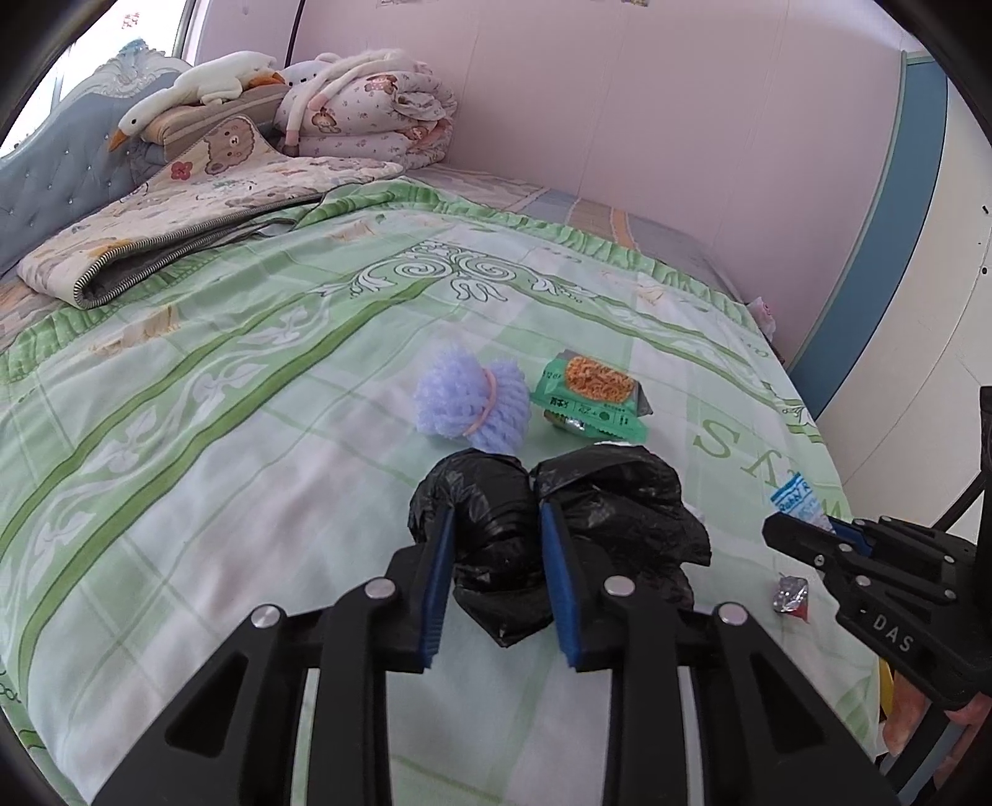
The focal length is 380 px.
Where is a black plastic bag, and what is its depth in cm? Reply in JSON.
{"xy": [501, 589], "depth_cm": 12.2}
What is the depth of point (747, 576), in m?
0.190
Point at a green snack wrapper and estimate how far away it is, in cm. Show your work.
Pixel: (587, 415)
Edge pixels: (541, 377), (642, 422)
Size in pixels = sqrt((642 - 541)**2 + (422 - 377)**2) = 111 px
Physical size ~ 7.3 cm
Distance = focal length * physical size / size in pixels = 380 * 7.3 / 111 = 25.0 cm
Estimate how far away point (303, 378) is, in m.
0.246
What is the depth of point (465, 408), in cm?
20.0
